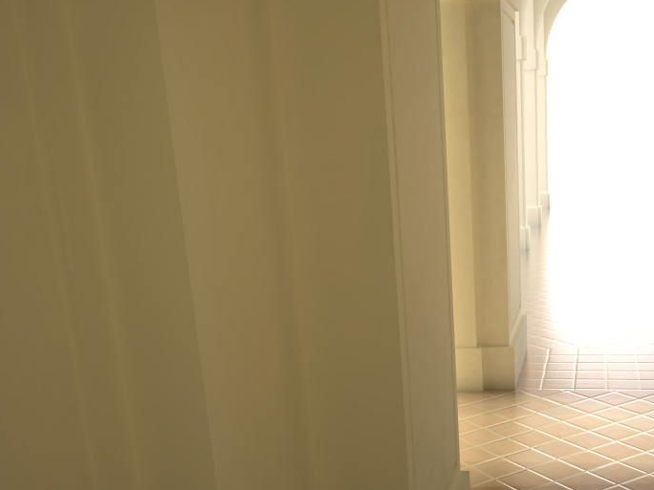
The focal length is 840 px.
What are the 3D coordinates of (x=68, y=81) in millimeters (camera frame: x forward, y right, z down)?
(2704, -804, -501)

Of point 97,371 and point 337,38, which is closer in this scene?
point 97,371

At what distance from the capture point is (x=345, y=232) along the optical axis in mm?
3610

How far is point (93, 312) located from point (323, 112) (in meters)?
1.35

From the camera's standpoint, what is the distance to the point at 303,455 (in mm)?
3693

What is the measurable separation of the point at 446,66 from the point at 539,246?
990 cm

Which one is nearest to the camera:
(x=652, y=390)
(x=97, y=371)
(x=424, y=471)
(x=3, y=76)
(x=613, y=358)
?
(x=3, y=76)

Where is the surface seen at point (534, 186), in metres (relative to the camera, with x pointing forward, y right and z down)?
(20.29, 4.94, -1.35)

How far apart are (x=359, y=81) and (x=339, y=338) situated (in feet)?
3.55

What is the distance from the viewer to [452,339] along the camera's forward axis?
4.91 metres

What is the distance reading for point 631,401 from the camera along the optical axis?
7373 millimetres

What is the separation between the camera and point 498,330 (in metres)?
8.02

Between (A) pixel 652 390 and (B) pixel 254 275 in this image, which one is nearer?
(B) pixel 254 275

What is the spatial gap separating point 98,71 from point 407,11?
66.7 inches

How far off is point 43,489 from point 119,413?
0.43 metres

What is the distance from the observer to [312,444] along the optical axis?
3807 millimetres

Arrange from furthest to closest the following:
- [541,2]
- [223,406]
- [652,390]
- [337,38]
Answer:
[541,2] → [652,390] → [337,38] → [223,406]

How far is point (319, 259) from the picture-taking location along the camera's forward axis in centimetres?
366

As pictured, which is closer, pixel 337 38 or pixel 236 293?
pixel 236 293

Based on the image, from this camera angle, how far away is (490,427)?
7.01 m

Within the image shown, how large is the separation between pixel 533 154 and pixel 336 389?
684 inches

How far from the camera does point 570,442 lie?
21.4 ft

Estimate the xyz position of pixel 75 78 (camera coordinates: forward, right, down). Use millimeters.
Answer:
(2739, -793, -516)
